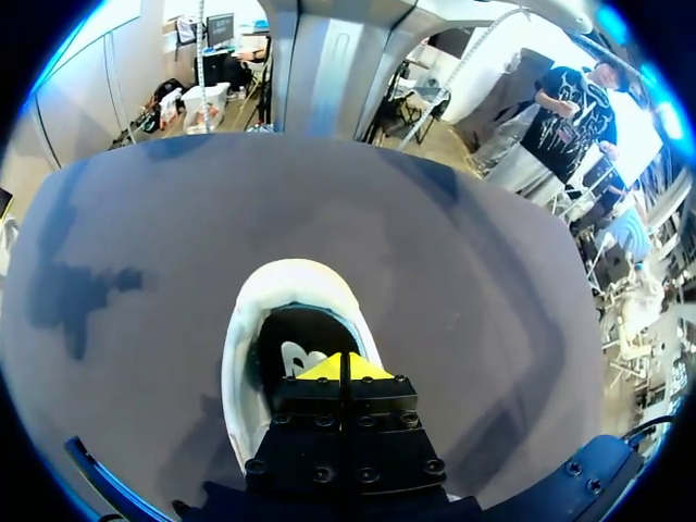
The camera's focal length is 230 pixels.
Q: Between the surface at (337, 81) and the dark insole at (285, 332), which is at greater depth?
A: The surface at (337, 81).
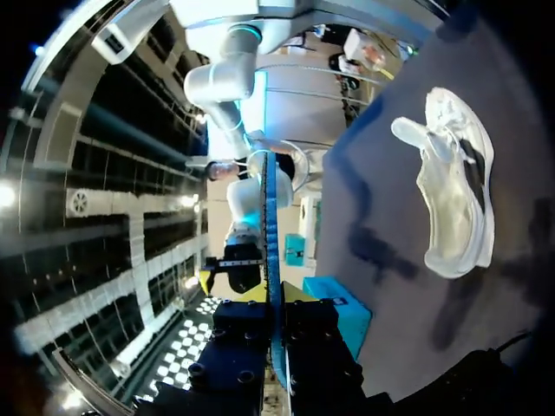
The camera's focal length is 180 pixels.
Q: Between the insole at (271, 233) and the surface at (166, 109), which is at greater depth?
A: The surface at (166, 109).
